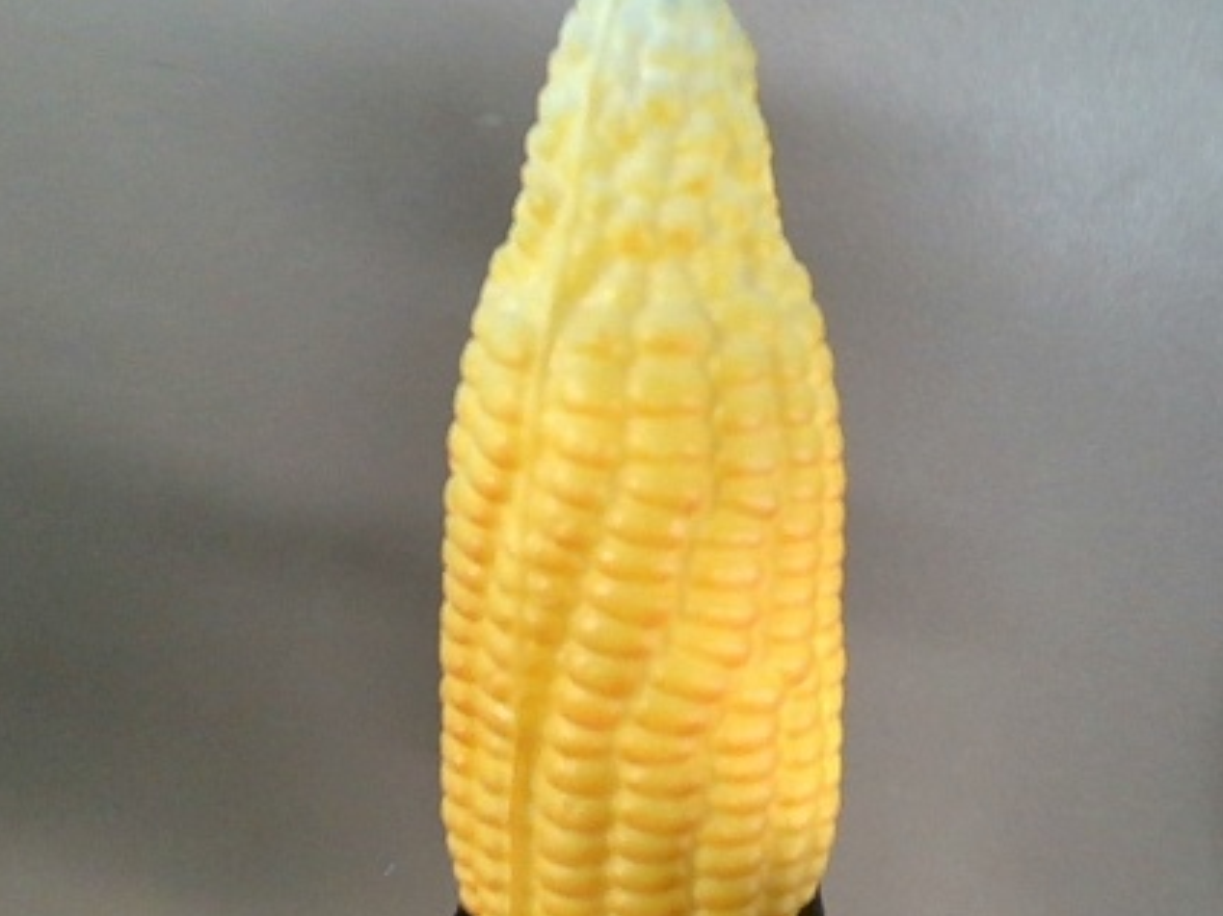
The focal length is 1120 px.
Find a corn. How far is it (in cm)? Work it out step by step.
Location: (640, 648)
Endpoints: (443, 562), (839, 562)
Size in pixels = 839 − 443 = 396 px
Real size ≈ 4.1 cm
Depth = focal length × real size ÷ size in pixels = 1120 × 4.1 ÷ 396 = 11.6 cm
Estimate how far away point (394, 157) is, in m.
0.261
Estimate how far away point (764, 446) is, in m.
0.105
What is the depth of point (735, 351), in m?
0.104
